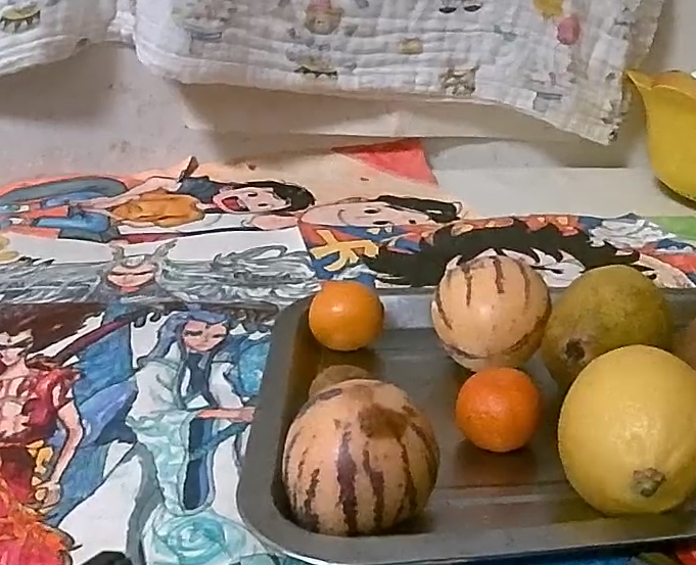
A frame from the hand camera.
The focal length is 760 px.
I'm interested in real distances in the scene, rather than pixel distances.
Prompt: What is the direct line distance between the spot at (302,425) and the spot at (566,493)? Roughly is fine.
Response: Approximately 0.10 metres.

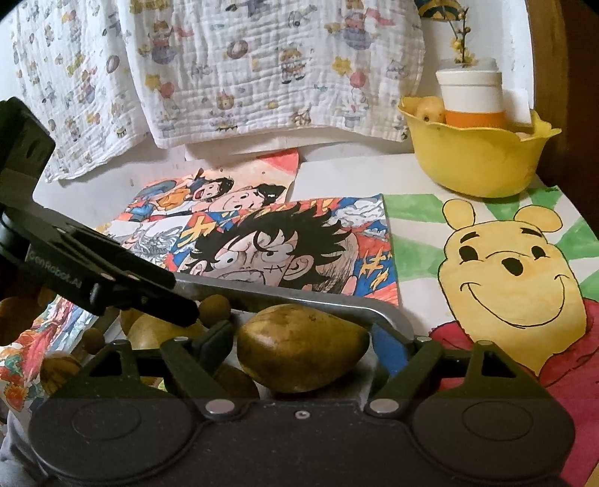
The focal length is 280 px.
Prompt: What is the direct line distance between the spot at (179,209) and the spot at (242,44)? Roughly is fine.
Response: Approximately 0.29 metres.

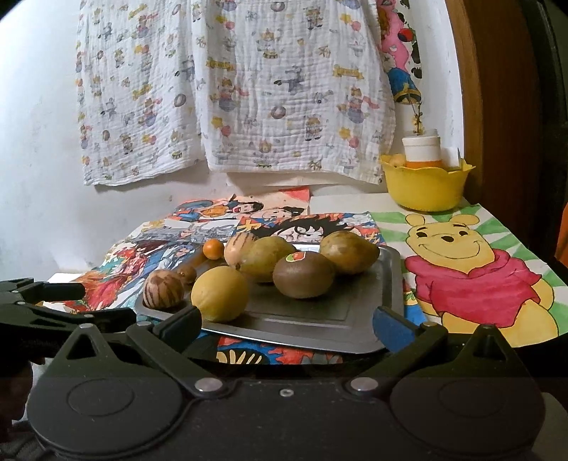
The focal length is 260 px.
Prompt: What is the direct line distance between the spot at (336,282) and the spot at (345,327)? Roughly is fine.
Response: Approximately 0.08 metres.

